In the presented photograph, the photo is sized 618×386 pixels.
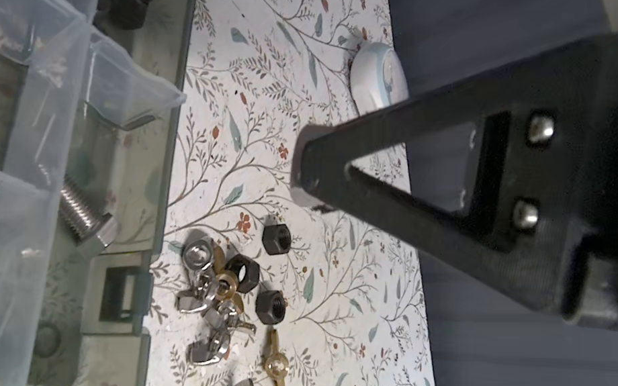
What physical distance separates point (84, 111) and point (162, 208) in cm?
7.4

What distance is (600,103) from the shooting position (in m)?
0.126

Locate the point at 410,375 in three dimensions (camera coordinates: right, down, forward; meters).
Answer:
(0.128, 0.228, 0.615)

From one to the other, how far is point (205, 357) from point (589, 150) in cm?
23.0

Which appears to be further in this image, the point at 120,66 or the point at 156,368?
the point at 156,368

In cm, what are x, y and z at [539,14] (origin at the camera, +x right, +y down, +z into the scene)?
(28.6, -21.0, 68.5)

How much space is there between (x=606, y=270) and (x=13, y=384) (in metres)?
0.177

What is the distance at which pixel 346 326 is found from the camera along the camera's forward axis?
480 mm

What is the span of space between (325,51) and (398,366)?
0.366 meters

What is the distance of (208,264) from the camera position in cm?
29.0

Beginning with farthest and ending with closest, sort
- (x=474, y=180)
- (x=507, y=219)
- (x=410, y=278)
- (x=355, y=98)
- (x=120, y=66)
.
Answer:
(x=410, y=278) > (x=355, y=98) > (x=120, y=66) > (x=474, y=180) > (x=507, y=219)

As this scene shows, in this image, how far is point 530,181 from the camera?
135mm

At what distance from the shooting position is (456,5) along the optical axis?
2.405 feet

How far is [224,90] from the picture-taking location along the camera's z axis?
35.7cm

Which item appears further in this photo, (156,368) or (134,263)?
(156,368)

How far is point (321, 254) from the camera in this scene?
45.5cm

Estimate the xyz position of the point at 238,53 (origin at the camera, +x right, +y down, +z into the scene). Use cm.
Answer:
(-6.1, -10.6, 38.1)

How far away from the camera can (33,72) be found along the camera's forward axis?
0.204m

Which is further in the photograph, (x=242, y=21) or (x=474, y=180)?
(x=242, y=21)

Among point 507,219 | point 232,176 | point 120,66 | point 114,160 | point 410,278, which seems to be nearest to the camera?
point 507,219

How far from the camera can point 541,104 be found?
132 millimetres

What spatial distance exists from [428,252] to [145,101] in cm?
16.2

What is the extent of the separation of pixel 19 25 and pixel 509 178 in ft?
0.635
